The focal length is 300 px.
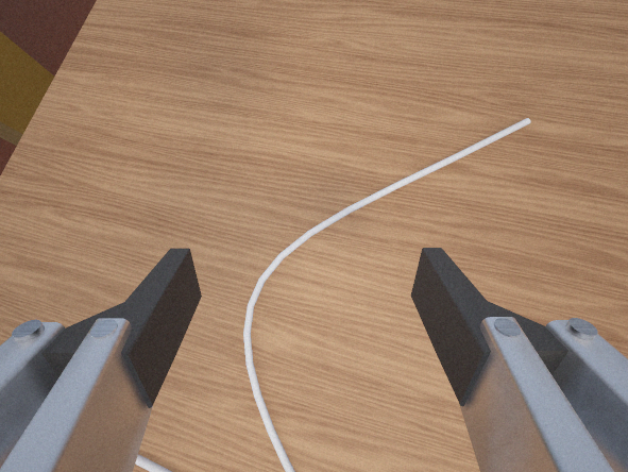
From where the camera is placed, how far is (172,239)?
199 mm

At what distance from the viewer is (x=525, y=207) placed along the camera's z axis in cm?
18.4

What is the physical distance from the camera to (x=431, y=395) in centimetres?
16.3

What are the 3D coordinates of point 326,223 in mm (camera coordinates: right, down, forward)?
(7, -8, 188)

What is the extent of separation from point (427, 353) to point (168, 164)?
0.699 feet

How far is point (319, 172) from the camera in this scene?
0.664 ft

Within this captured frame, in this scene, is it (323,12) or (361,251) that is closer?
(361,251)

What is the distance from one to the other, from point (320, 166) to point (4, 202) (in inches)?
9.46

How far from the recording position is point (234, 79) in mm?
229

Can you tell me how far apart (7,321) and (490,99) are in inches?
14.14

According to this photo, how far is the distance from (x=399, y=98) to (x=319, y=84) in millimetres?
59

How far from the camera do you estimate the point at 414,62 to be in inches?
8.59

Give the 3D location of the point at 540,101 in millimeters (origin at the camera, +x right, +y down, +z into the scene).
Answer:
(150, -90, 201)

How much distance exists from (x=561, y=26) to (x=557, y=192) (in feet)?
0.426

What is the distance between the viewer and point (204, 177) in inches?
8.25

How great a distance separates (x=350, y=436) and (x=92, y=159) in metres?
0.258

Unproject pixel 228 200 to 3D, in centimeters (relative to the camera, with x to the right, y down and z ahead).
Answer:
(-5.9, -2.5, 20.3)

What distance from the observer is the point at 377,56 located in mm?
222

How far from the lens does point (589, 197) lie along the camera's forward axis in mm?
182
